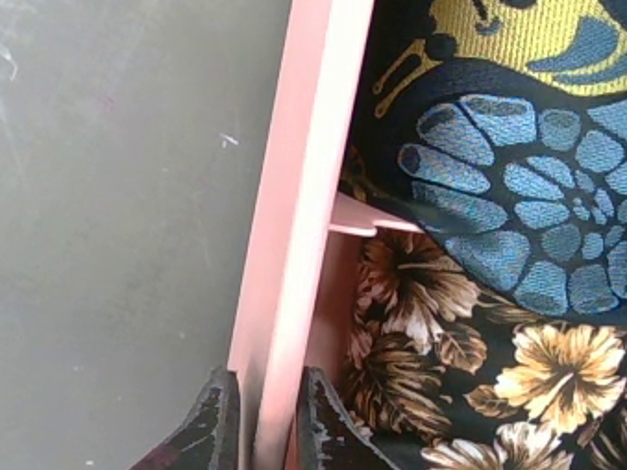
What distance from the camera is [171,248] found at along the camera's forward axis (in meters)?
0.191

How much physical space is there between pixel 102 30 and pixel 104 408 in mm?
100

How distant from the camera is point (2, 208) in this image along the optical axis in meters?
0.180

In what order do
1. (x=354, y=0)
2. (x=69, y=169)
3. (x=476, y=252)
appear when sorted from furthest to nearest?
(x=69, y=169) → (x=476, y=252) → (x=354, y=0)

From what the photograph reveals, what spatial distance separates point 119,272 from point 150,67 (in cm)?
5.3

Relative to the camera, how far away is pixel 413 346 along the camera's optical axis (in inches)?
6.85

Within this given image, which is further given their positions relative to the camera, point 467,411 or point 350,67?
point 467,411

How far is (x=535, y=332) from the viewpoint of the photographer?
170 mm

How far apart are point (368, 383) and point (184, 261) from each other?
0.191ft

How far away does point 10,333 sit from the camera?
0.618 ft

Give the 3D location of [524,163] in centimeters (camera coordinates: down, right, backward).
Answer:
(-1.4, 4.2, -14.7)

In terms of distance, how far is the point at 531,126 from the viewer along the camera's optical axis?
14.6 cm

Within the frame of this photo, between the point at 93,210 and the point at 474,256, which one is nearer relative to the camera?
the point at 474,256

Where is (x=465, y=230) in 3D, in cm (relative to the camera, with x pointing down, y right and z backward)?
(-0.1, 3.1, -15.1)

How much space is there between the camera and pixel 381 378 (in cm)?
17.8

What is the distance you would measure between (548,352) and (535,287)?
2.5 cm

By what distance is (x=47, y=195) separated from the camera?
0.181 meters
